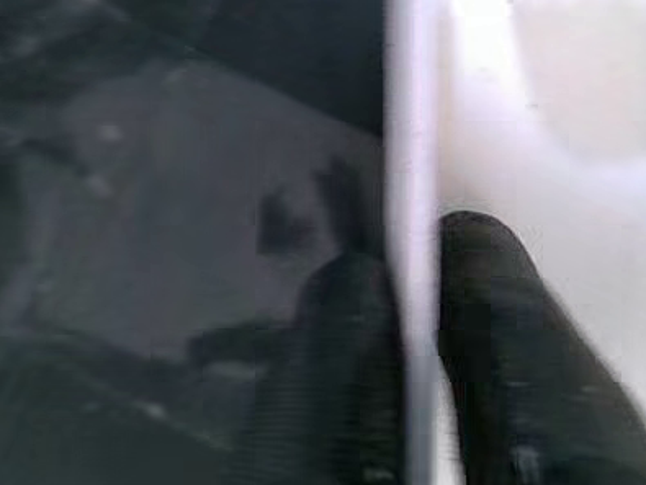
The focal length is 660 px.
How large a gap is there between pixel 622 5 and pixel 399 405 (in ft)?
0.346

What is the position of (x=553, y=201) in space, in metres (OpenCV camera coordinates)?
(0.047, -0.008, 0.131)

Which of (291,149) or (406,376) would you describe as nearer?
(406,376)

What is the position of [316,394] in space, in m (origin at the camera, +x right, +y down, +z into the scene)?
(-0.001, 0.014, 0.065)

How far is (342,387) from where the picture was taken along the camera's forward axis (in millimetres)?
65

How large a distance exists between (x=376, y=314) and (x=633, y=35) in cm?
9.8

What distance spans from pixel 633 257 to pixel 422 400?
0.079 metres

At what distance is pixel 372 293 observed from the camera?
76 millimetres

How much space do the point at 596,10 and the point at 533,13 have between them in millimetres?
14

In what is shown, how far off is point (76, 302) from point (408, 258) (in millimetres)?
93

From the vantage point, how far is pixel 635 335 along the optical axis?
0.134 m

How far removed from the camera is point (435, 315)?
0.080 m

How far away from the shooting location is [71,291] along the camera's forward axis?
0.483ft

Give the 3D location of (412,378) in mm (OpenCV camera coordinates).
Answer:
(10, 15, 77)

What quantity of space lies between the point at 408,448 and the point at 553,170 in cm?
7.7

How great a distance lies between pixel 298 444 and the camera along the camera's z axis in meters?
0.062

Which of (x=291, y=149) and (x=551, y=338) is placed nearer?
(x=551, y=338)

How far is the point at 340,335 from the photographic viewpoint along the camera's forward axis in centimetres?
7.1

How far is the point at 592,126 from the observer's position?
131 mm

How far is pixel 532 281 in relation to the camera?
0.252 feet
